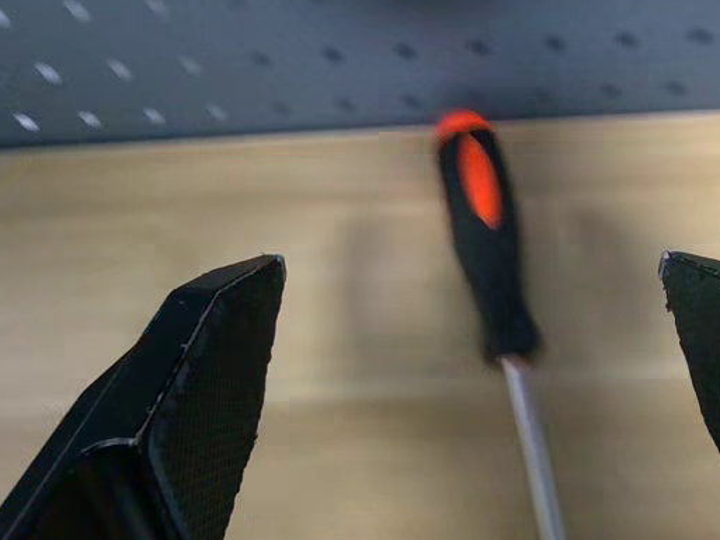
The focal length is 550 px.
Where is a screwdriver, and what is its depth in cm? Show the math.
Pixel: (482, 204)
Opposite edges: (482, 339), (536, 329)
Size in pixels = sqrt((536 - 482)**2 + (339 - 329)**2) = 55 px
True size ~ 1.6 cm
Distance from the camera = focal length * true size / size in pixels = 550 * 1.6 / 55 = 16.0 cm
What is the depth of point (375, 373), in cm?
16.6
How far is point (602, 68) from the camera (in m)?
0.194
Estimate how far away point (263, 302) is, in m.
0.091
